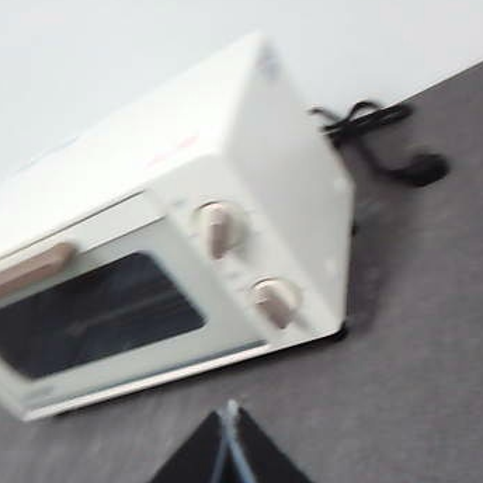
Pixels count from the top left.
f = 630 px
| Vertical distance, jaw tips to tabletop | 248 millimeters. |
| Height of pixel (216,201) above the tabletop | 172 millimeters. |
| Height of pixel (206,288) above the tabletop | 106 millimeters. |
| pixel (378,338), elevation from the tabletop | 0 millimeters. |
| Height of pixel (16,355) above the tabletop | 104 millimeters. |
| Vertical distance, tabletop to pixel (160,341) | 69 millimeters. |
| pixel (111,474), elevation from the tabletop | 0 millimeters. |
